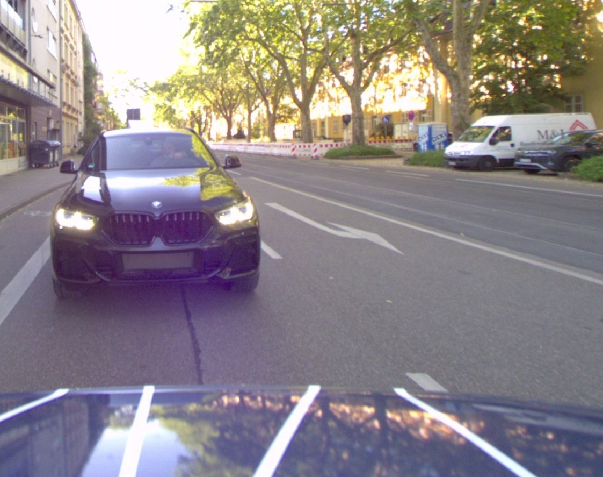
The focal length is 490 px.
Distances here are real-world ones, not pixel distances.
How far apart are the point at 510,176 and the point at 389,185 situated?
7076 millimetres

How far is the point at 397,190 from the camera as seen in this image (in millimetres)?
15489

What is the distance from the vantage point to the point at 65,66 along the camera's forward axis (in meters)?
32.7

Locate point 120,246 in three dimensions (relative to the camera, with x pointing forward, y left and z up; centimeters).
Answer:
(389, 149, -11)

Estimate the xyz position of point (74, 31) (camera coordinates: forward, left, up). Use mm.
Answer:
(40050, 20884, 19008)

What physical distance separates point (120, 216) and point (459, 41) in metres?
25.9

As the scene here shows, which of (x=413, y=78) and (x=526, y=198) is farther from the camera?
(x=413, y=78)

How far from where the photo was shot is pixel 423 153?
27.7 metres

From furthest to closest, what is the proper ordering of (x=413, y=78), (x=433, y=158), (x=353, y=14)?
(x=413, y=78) > (x=353, y=14) > (x=433, y=158)

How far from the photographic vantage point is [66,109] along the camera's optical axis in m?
34.7

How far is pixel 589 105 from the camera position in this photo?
1397 inches

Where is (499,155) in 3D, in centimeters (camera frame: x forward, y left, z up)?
(2323, -761, 357)

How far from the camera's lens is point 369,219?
411 inches

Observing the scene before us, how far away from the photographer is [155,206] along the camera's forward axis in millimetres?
4187

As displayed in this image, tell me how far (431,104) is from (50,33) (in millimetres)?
34641

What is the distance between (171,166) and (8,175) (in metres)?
15.3

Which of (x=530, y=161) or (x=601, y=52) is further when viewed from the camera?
(x=601, y=52)

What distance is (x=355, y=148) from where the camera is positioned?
1422 inches

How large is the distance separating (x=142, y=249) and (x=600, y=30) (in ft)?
123

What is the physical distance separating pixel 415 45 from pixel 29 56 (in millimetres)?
31552

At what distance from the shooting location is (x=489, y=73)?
121 ft

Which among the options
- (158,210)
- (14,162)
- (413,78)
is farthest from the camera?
(413,78)

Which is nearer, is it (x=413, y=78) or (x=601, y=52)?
(x=601, y=52)
